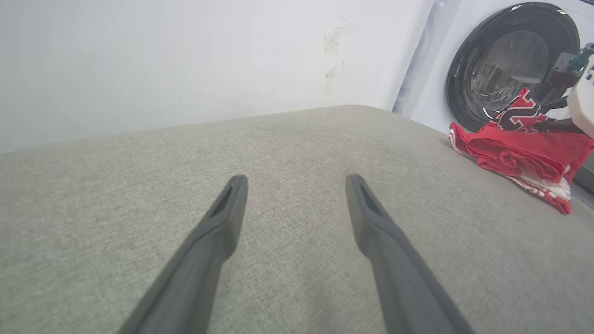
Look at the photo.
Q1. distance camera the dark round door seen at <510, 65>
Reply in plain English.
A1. The dark round door seen at <510, 65> is at a depth of 0.876 m.

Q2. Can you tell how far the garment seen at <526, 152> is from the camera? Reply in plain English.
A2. Looking through the camera, the garment seen at <526, 152> is about 0.327 m away.

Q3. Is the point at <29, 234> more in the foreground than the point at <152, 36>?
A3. Yep

